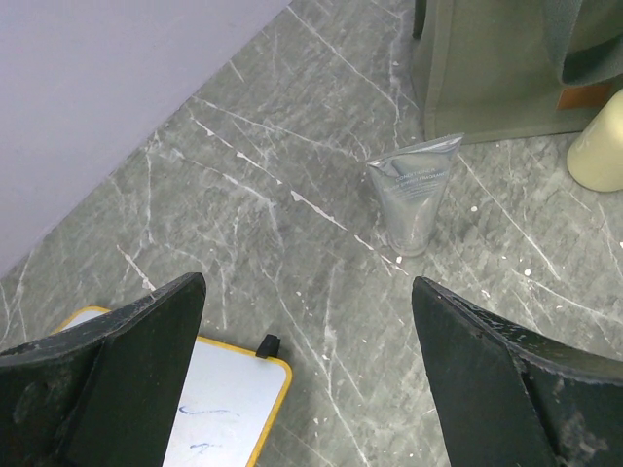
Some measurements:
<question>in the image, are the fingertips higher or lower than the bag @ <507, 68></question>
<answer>Lower.</answer>
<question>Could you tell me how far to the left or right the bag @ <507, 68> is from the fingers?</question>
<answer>Right: 20.1 cm.</answer>
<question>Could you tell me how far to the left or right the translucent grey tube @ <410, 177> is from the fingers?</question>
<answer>Right: 7.9 cm.</answer>
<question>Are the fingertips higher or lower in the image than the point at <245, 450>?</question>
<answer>Higher.</answer>
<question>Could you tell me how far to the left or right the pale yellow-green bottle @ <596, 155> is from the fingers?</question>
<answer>Right: 30.8 cm.</answer>
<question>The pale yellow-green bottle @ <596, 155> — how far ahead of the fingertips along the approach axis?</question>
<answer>Around 25.6 cm.</answer>
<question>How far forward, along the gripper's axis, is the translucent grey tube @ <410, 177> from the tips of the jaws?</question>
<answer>Around 15.9 cm.</answer>
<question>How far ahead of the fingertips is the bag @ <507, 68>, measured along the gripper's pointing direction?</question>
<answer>Around 31.0 cm.</answer>
